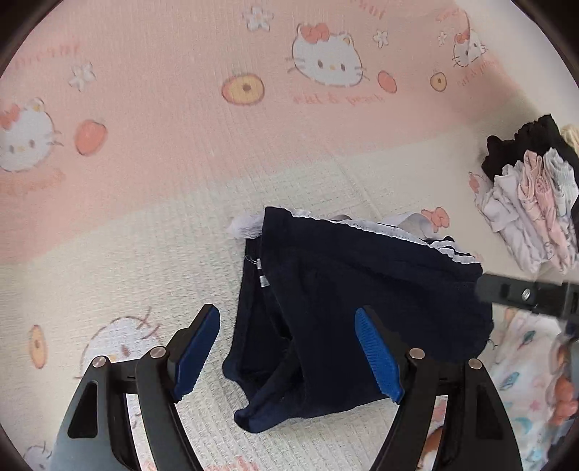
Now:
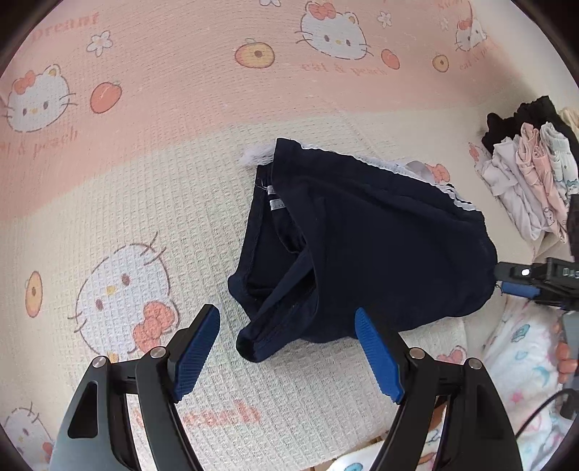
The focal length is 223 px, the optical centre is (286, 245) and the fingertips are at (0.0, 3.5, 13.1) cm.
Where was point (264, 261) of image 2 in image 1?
[253, 343]
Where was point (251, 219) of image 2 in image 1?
[242, 298]
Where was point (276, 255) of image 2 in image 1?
[268, 338]
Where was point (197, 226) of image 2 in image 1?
[189, 303]
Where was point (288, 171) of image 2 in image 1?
[278, 243]
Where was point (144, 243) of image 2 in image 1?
[139, 317]
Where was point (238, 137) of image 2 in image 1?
[226, 196]
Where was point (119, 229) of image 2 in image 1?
[112, 298]
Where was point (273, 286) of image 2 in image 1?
[267, 373]
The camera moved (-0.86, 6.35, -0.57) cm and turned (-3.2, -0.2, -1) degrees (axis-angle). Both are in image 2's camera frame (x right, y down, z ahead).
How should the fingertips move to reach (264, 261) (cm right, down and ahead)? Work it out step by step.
In image 1: (253, 343)
Lens distortion: too large to triangulate
Depth by eye ≈ 19.2 cm
Right of the camera = (x - centre x) × depth / focal length = (264 - 286) × 19.2 / 223 = -1.9 cm
Down from the camera = (y - centre y) × depth / focal length = (261 - 245) × 19.2 / 223 = 1.4 cm
Offset = (right, down, depth) - fingertips = (-1.9, 1.4, 19.2) - (0.0, 3.5, 13.1) = (-1.9, -2.1, 6.1) cm
Would the fingertips close on that exact spot? no
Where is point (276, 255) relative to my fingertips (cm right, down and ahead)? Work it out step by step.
In image 1: (268, 338)
Lens distortion: too large to triangulate
Depth by eye ≈ 19.4 cm
Right of the camera = (x - centre x) × depth / focal length = (276 - 286) × 19.4 / 223 = -0.9 cm
Down from the camera = (y - centre y) × depth / focal length = (255 - 245) × 19.4 / 223 = 0.9 cm
Offset = (right, down, depth) - fingertips = (-0.9, 0.9, 19.4) - (0.0, 3.5, 13.1) = (-0.9, -2.6, 6.3) cm
Would the fingertips close on that exact spot? no
